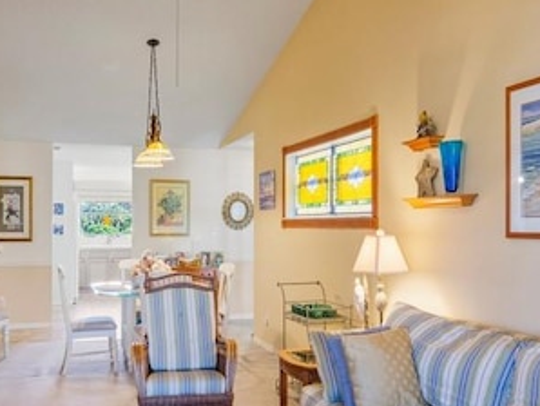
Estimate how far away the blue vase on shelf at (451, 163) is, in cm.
323.2
